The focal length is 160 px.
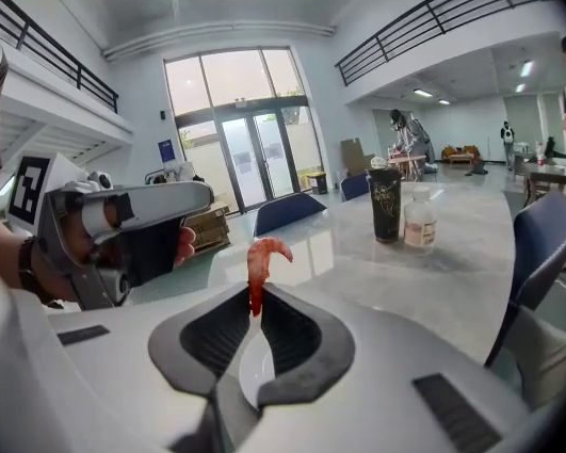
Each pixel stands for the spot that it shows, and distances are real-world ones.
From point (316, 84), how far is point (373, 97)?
237.4cm

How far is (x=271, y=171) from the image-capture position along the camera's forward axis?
3944 mm

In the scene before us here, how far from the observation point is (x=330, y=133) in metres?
3.922

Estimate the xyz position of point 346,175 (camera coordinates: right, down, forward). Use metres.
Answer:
(1.844, -1.406, 4.337)

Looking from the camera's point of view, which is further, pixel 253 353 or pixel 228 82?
pixel 228 82

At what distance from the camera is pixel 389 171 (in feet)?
1.077

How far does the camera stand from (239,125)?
3.309m

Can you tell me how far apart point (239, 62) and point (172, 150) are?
2889mm

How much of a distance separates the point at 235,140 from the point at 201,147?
81.7 cm

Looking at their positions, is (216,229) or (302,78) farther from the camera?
(302,78)

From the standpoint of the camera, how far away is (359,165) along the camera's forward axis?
4.353 m

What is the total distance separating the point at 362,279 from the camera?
0.319 meters

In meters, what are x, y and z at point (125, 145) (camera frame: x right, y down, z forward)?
(-3.249, -1.618, 2.110)

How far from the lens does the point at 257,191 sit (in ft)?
12.996

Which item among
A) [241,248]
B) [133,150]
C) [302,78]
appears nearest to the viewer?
[241,248]

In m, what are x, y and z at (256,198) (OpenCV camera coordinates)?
(-0.675, -0.705, 4.008)

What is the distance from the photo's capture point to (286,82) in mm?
3315

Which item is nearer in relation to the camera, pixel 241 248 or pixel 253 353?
pixel 253 353

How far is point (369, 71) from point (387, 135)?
2.627 m

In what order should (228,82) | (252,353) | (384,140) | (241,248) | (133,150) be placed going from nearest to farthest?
(252,353)
(241,248)
(133,150)
(228,82)
(384,140)

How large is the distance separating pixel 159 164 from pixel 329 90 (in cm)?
483.0

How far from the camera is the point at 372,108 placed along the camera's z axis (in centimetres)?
424.8

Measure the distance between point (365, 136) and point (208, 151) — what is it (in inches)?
182.98
